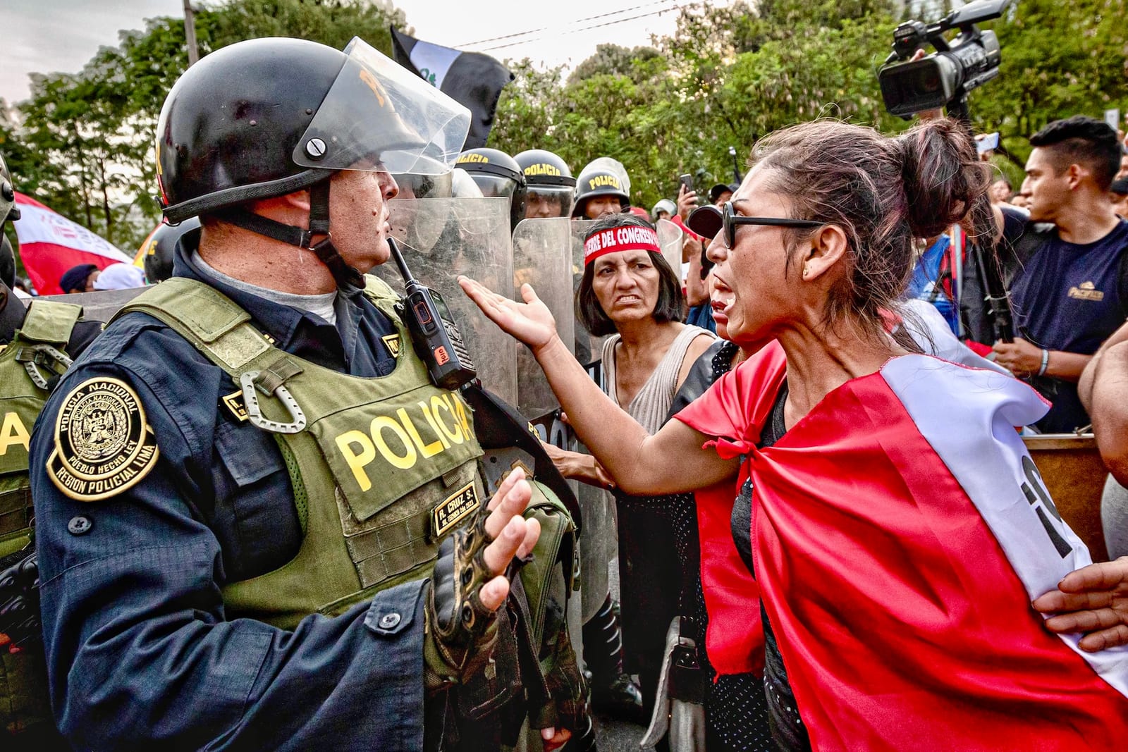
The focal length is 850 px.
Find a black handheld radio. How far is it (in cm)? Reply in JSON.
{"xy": [433, 330], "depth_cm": 105.4}
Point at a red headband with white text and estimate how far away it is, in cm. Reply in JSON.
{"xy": [620, 242], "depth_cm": 163.3}
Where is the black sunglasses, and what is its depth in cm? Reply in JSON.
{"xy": [772, 221], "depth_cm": 94.1}
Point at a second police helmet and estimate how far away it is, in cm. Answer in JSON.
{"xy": [297, 132], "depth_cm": 93.1}
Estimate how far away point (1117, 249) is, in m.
1.868
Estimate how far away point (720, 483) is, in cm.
111.1
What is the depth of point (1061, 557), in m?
0.798
